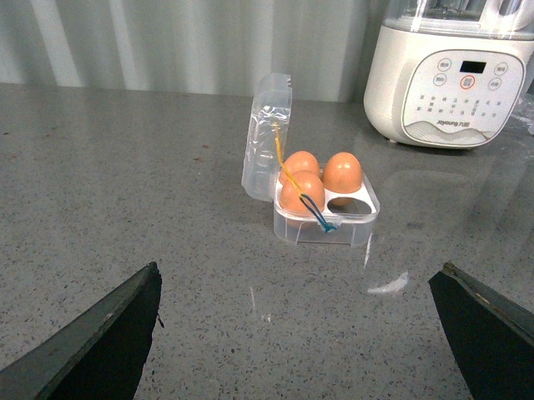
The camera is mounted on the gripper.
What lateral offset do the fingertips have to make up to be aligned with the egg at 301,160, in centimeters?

Looks like 2.7 centimeters right.

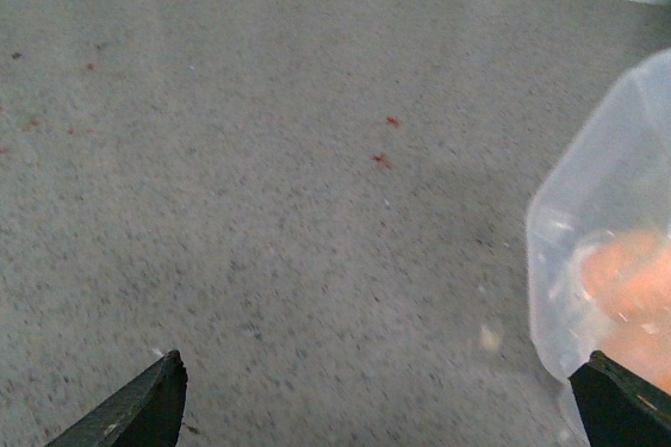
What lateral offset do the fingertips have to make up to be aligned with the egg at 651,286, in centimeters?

Looks like 12.1 centimeters right.

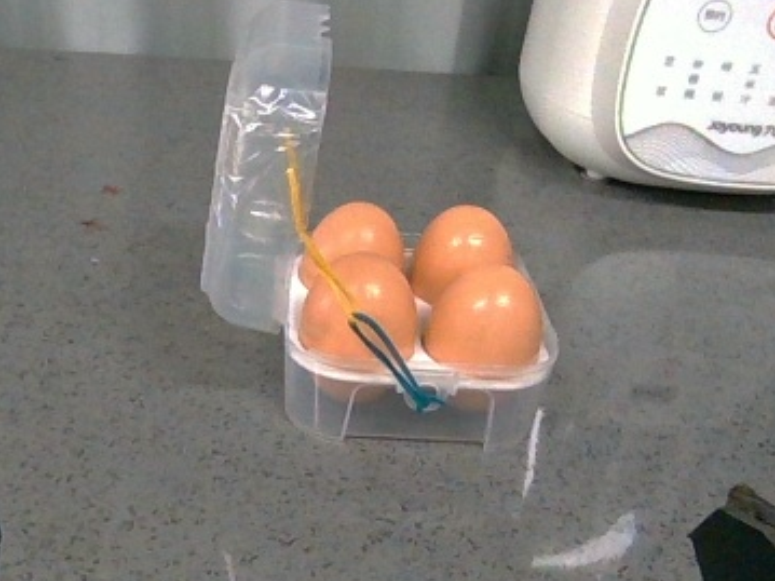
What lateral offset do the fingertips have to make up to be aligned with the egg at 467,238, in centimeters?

Looks like 6.9 centimeters right.

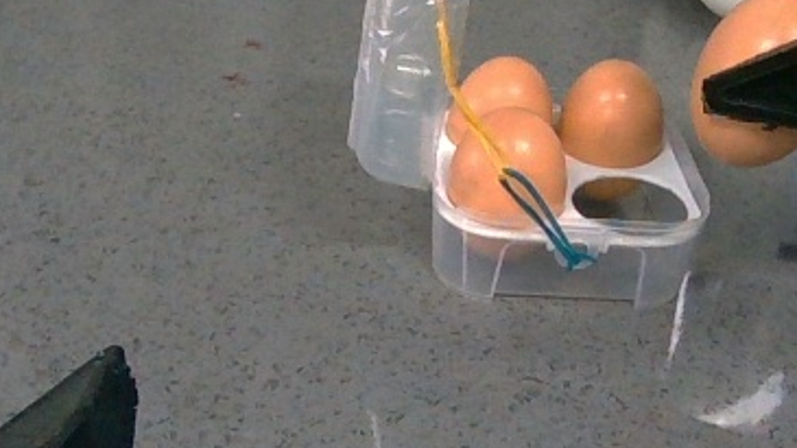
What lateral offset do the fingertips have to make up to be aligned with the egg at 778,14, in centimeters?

Looks like 10.2 centimeters right.

